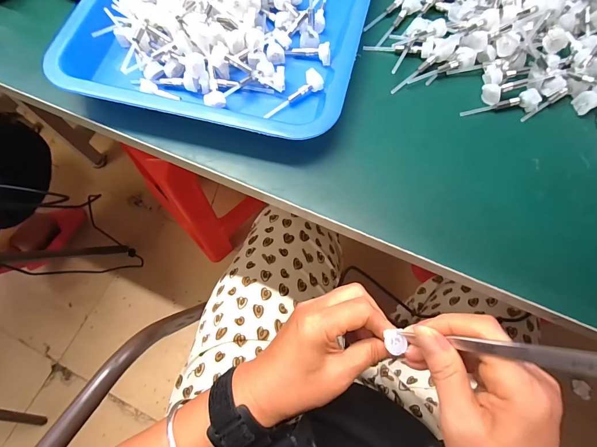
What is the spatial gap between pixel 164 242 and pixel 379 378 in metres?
0.81

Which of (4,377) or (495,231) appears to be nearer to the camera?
(495,231)

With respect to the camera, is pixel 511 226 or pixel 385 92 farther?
pixel 385 92

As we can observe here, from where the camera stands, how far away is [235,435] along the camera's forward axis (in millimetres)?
233

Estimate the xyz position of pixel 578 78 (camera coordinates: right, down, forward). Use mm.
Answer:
(249, -129, 286)

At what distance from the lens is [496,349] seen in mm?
187

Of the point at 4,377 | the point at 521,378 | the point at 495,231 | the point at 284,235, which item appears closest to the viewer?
the point at 521,378

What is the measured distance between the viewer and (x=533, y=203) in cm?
26.8

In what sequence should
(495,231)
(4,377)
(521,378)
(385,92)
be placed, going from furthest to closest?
(4,377) > (385,92) > (495,231) > (521,378)

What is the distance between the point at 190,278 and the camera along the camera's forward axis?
96.1 centimetres

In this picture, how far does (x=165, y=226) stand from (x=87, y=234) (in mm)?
224

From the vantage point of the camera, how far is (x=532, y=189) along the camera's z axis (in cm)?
27.2

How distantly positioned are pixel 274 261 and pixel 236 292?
0.236 ft

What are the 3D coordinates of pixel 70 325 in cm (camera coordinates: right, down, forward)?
(-69.3, 30.9, 97.3)

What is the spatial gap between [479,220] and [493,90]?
0.402 feet

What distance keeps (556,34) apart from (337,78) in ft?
0.67

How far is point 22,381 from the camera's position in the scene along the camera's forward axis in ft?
3.02

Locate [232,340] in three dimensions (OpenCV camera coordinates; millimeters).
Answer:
(-88, 156, 428)

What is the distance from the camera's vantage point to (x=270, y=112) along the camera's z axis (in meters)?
0.29

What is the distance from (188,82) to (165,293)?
2.690ft

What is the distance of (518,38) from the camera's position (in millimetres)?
286

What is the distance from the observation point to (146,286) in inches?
38.56

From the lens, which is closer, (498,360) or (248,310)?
(498,360)
